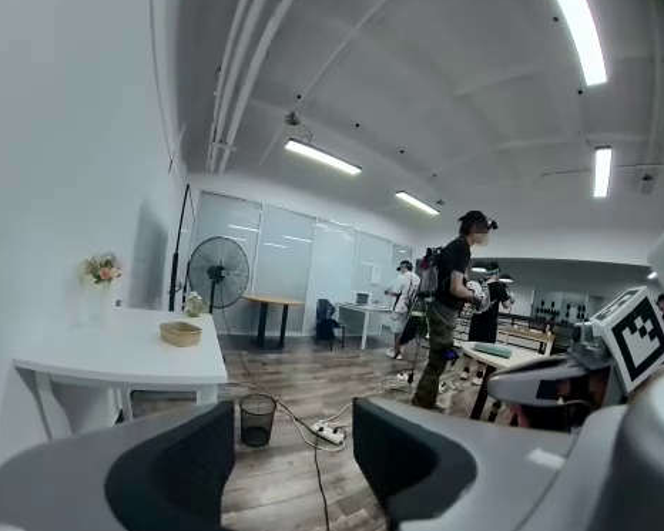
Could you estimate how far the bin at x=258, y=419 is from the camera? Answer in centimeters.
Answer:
99.8
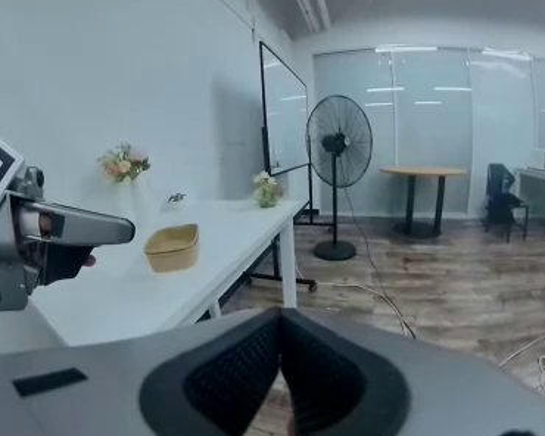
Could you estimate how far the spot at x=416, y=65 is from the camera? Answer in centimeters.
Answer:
223.7
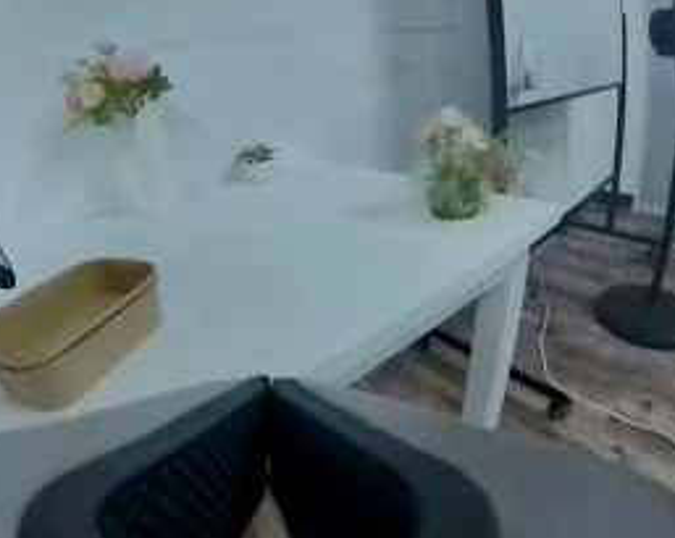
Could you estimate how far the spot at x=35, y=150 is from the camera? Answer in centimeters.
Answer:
57.4
